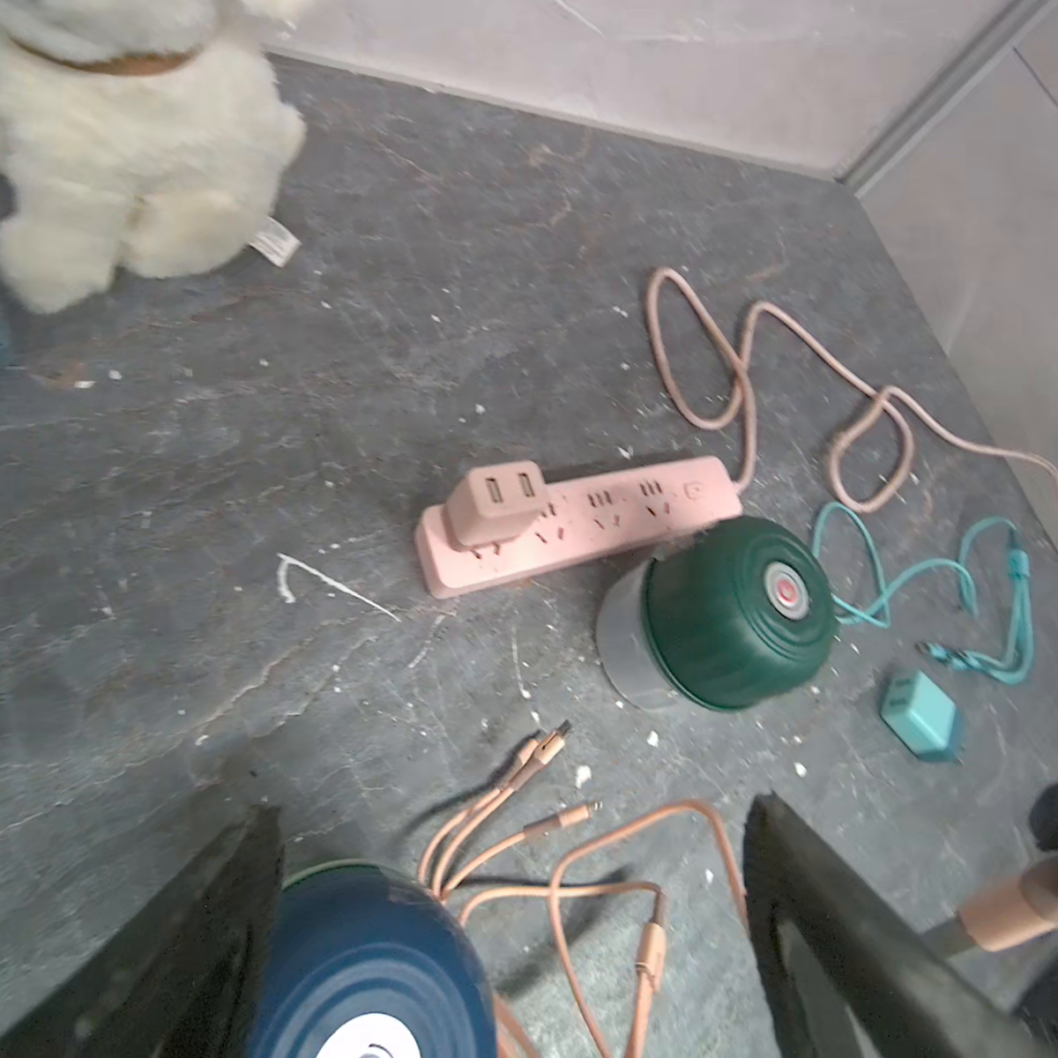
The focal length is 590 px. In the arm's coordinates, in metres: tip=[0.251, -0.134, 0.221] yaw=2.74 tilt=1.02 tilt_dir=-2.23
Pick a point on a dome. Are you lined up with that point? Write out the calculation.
Dome: pixel (366, 972)
Where the gripper would land if lowered vertically: (332, 848)
Offset right in the image: about -0.002 m
Offset up in the image: about -0.028 m
Image right, in the arm's axes = (cos(yaw), sin(yaw)) = (cos(2.74), sin(2.74)) = (-0.920, 0.391)
Image up, in the arm's axes = (-sin(yaw), cos(yaw)) = (-0.391, -0.920)
Move = offset right * image right + offset up * image up = -0.002 * (-0.920, 0.391) + (-0.028) * (-0.391, -0.920) = (0.013, 0.025) m
Goal = tip + move = (0.251, -0.134) + (0.013, 0.025) = (0.264, -0.109) m
Distance to move = sqrt(0.013^2 + 0.025^2) = 0.028 m
Lined up (within 0.02 m)? 0.028 >= 0.02, so no
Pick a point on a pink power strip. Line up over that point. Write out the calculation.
Pink power strip: pixel (582, 522)
Where the gripper would land if lowered vertically: (332, 848)
Offset right in the image: about 0.120 m
Offset up in the image: about 0.160 m
Image right, in the arm's axes = (cos(yaw), sin(yaw)) = (cos(2.74), sin(2.74)) = (-0.920, 0.391)
Image up, in the arm's axes = (-sin(yaw), cos(yaw)) = (-0.391, -0.920)
Move = offset right * image right + offset up * image up = 0.120 * (-0.920, 0.391) + 0.160 * (-0.391, -0.920) = (-0.173, -0.100) m
Goal = tip + move = (0.251, -0.134) + (-0.173, -0.100) = (0.078, -0.234) m
Distance to move = sqrt((-0.173)^2 + (-0.100)^2) = 0.200 m
Lined up to begin with (within 0.02 m)? 0.200 >= 0.02, so no
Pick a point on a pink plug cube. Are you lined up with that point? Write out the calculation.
Pink plug cube: pixel (498, 500)
Where the gripper would land if lowered vertically: (332, 848)
Offset right in the image: about 0.049 m
Offset up in the image: about 0.137 m
Image right, in the arm's axes = (cos(yaw), sin(yaw)) = (cos(2.74), sin(2.74)) = (-0.920, 0.391)
Image up, in the arm's axes = (-sin(yaw), cos(yaw)) = (-0.391, -0.920)
Move = offset right * image right + offset up * image up = 0.049 * (-0.920, 0.391) + 0.137 * (-0.391, -0.920) = (-0.099, -0.107) m
Goal = tip + move = (0.251, -0.134) + (-0.099, -0.107) = (0.152, -0.241) m
Distance to move = sqrt((-0.099)^2 + (-0.107)^2) = 0.146 m
Lined up (within 0.02 m)? 0.146 >= 0.02, so no
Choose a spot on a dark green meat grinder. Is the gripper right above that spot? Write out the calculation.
Dark green meat grinder: pixel (723, 614)
Where the gripper would land if lowered vertically: (332, 848)
Offset right in the image: about 0.146 m
Offset up in the image: about 0.086 m
Image right, in the arm's axes = (cos(yaw), sin(yaw)) = (cos(2.74), sin(2.74)) = (-0.920, 0.391)
Image up, in the arm's axes = (-sin(yaw), cos(yaw)) = (-0.391, -0.920)
Move = offset right * image right + offset up * image up = 0.146 * (-0.920, 0.391) + 0.086 * (-0.391, -0.920) = (-0.168, -0.022) m
Goal = tip + move = (0.251, -0.134) + (-0.168, -0.022) = (0.083, -0.156) m
Distance to move = sqrt((-0.168)^2 + (-0.022)^2) = 0.169 m
Lined up (within 0.02 m)? 0.169 >= 0.02, so no
